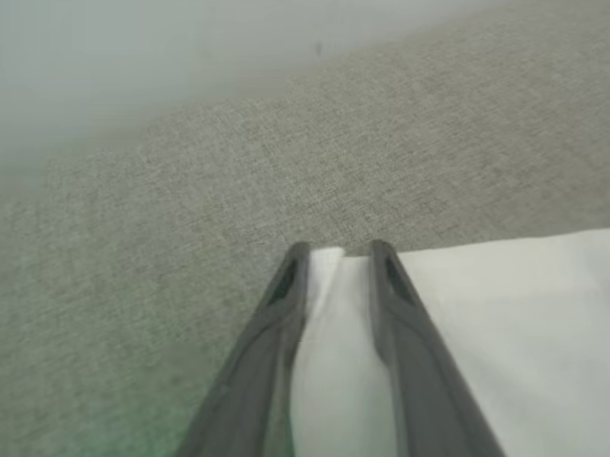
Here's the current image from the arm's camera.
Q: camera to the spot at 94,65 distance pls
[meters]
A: 0.22
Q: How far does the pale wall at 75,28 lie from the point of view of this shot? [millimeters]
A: 217
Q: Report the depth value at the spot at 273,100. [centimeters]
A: 14
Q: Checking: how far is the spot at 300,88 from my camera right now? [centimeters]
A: 14
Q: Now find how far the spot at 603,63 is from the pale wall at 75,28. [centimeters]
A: 27
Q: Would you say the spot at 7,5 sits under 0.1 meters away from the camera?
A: No
